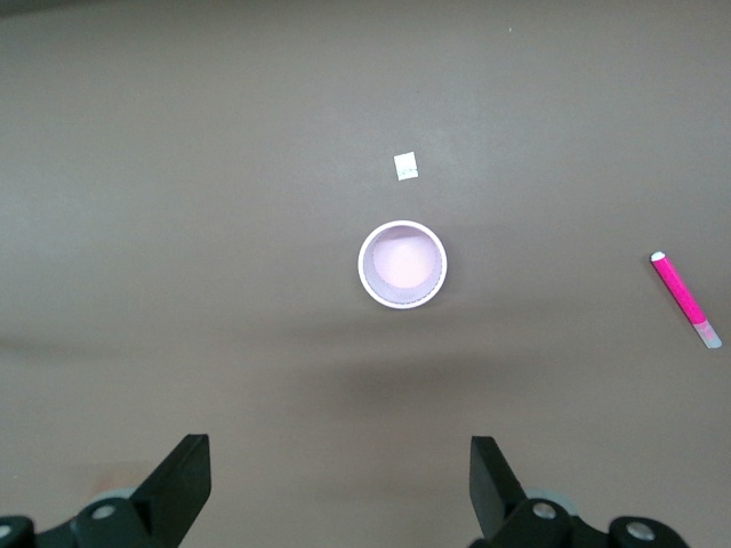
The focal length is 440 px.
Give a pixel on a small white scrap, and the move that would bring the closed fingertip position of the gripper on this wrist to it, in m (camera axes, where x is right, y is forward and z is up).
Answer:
(406, 167), offset (0.054, 0.358, 0.194)

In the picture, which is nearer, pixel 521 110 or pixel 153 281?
pixel 521 110

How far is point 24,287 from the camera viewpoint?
23.33 inches

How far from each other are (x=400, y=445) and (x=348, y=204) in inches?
12.37

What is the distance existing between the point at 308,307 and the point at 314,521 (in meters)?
0.297

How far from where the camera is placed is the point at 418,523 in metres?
0.584

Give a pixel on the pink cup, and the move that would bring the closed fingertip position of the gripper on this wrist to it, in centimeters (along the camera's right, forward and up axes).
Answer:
(401, 265), offset (4.9, 36.7, 7.8)

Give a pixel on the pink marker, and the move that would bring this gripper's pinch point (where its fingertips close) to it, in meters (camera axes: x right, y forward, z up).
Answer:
(685, 299), offset (0.377, 0.343, 0.038)

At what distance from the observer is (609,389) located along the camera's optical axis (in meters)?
0.535

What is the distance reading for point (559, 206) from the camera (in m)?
0.511

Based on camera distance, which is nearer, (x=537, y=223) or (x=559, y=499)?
(x=537, y=223)

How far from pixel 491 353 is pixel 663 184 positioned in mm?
273

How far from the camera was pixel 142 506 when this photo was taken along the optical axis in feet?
0.370

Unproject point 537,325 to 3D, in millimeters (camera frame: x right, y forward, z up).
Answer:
(203, 533, -57)

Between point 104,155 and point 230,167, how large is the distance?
0.166m

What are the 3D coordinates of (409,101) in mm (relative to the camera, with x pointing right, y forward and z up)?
(47, 511, 206)

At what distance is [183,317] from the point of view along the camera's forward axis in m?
0.577

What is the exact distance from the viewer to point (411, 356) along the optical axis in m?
0.553

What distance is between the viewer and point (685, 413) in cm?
52.9

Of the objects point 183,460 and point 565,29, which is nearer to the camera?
point 183,460
